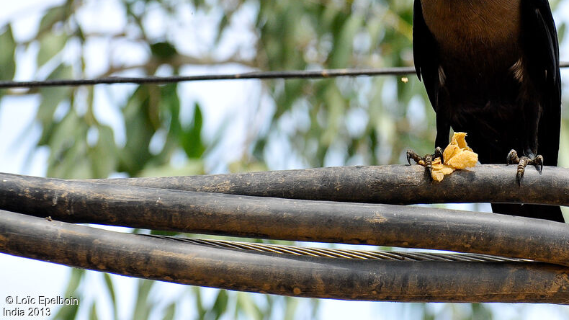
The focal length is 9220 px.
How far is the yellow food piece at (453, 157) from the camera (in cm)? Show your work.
Edges: (430, 173), (476, 154)
True size ≈ 4.1 cm
Size in pixels = √((476 − 430)² + (173 − 154)²) = 50 px
Depth = focal length × true size ÷ size in pixels = 9220 × 4.1 ÷ 50 = 756.0 cm
